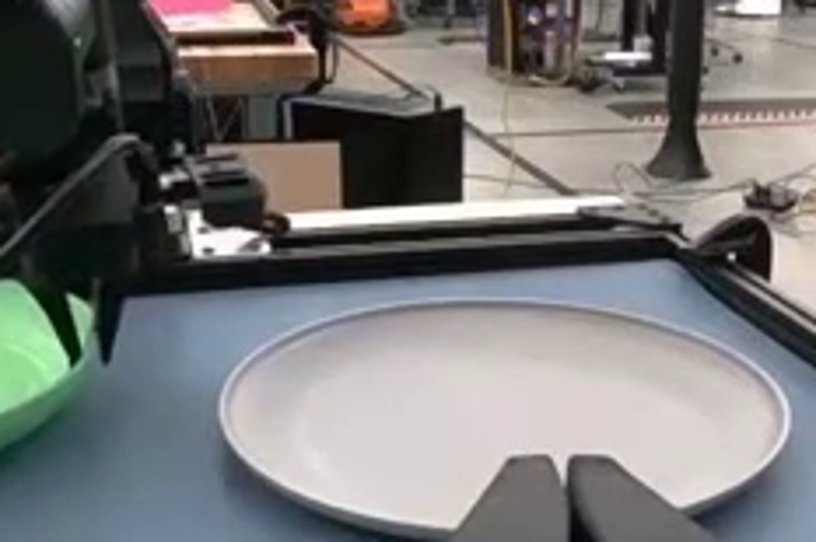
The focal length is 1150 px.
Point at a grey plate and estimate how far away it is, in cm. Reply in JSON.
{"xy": [390, 400], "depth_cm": 56.1}
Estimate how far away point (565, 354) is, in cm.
61.8
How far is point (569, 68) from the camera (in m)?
5.041
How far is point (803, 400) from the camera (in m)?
0.572
